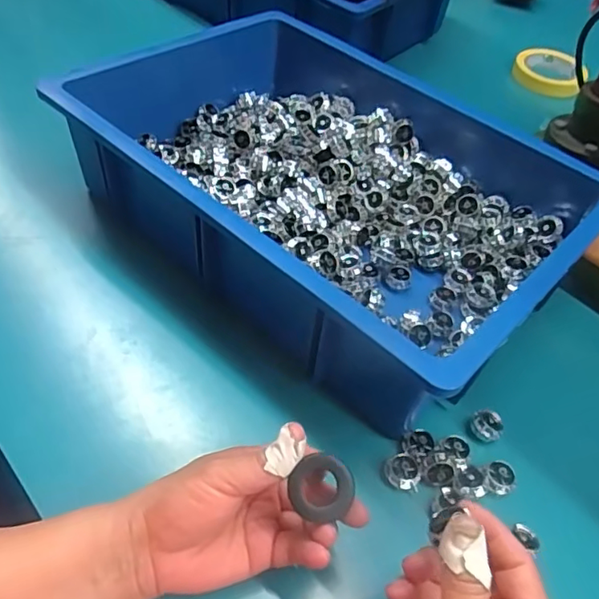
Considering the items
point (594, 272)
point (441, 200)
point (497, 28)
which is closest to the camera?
point (594, 272)

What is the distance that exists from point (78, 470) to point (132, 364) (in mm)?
93

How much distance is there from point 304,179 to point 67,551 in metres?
0.40

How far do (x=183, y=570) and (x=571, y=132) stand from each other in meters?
0.63

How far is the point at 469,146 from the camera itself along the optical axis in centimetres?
59.9

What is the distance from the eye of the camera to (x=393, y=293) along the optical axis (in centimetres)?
52.4

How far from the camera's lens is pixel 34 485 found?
376mm

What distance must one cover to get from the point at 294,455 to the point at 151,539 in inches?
3.57

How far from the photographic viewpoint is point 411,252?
55.0 centimetres

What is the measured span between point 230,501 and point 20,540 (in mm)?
115

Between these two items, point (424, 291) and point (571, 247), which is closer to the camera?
point (571, 247)

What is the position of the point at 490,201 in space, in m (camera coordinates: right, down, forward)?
(0.195, -0.101, 0.574)

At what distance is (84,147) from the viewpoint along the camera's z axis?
1.678 feet

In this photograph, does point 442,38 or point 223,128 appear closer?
point 223,128

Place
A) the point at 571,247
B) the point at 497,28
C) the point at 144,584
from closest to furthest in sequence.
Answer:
the point at 144,584, the point at 571,247, the point at 497,28

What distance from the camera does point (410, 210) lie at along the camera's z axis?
22.90 inches

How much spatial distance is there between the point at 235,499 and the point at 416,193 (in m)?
0.39

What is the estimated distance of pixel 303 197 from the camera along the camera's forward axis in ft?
1.80

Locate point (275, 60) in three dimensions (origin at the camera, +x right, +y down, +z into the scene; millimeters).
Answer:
(-31, -300, 710)

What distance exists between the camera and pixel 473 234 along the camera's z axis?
22.15 inches

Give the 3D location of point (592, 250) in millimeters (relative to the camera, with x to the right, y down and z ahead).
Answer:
(274, -45, 523)

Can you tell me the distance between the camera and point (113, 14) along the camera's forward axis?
3.399 ft
